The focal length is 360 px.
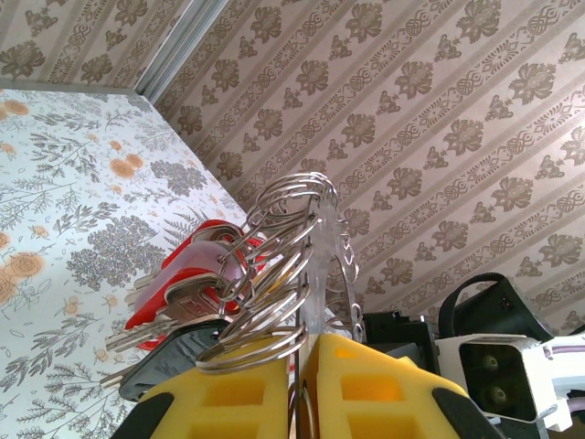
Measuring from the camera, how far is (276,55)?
72.4cm

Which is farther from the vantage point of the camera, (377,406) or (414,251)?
(414,251)

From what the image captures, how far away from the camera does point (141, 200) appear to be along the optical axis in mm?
576

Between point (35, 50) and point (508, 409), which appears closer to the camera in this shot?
point (508, 409)

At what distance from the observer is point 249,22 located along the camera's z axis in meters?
0.722

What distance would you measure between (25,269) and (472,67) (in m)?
0.731

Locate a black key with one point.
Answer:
(169, 370)

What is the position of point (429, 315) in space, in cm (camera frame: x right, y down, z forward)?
(29.5, 21.0, 78.4)

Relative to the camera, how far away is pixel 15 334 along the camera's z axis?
341mm

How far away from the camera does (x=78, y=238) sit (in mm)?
452

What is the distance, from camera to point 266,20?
2.332 ft

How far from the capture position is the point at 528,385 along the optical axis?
7.67 inches

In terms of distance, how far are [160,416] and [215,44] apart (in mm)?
824

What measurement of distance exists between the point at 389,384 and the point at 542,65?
2.367 ft

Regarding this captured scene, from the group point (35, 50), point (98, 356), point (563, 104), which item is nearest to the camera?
point (98, 356)

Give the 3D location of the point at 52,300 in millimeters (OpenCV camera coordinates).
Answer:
(-265, 87, 384)

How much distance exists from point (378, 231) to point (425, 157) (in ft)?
0.587

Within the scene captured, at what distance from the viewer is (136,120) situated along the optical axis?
70.5 centimetres
